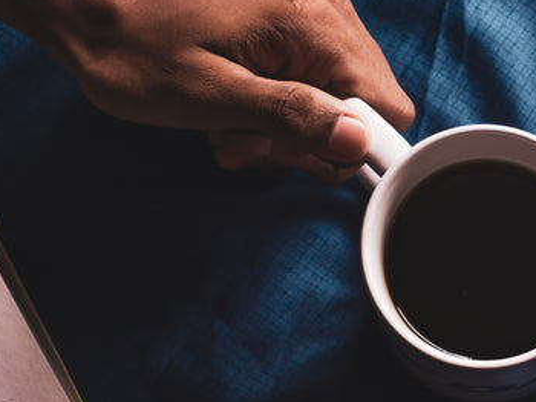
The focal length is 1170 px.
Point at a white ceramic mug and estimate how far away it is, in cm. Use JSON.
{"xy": [392, 195], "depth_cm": 39.1}
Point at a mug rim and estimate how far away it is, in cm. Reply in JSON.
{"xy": [385, 223], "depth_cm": 39.3}
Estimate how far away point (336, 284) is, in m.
0.454
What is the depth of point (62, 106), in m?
0.465
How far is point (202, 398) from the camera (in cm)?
45.2
